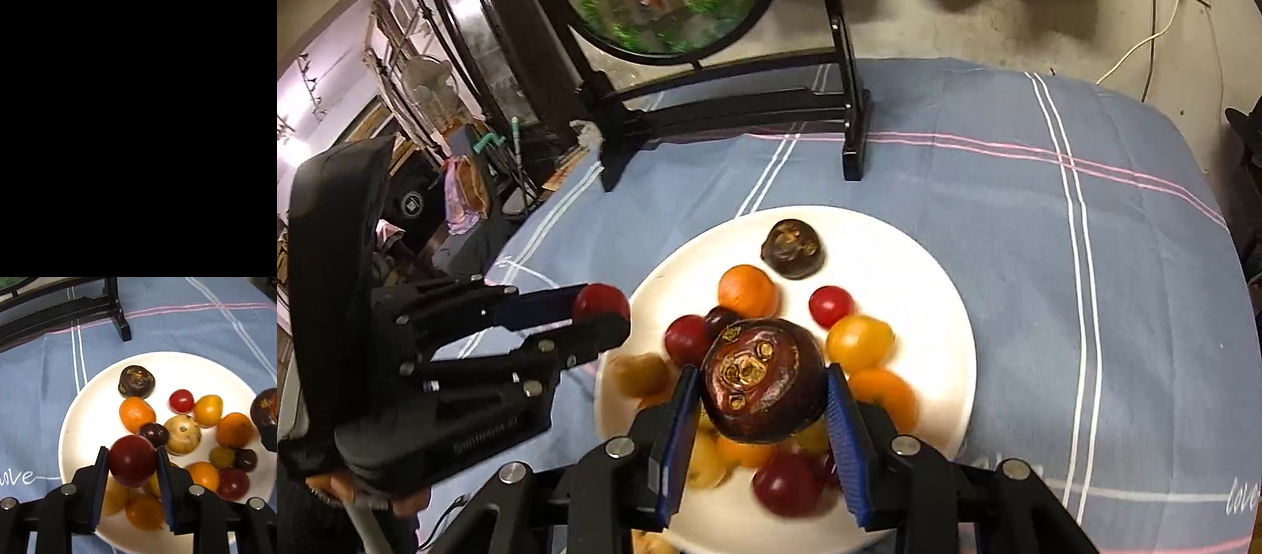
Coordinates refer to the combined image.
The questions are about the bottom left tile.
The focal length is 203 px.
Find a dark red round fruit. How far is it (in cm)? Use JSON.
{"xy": [132, 459], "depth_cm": 10.7}
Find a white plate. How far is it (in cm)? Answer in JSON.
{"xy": [92, 401], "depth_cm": 25.0}
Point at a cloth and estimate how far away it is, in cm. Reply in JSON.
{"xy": [197, 322], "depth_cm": 35.5}
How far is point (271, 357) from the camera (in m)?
0.301
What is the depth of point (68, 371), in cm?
31.1
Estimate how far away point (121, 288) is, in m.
0.438
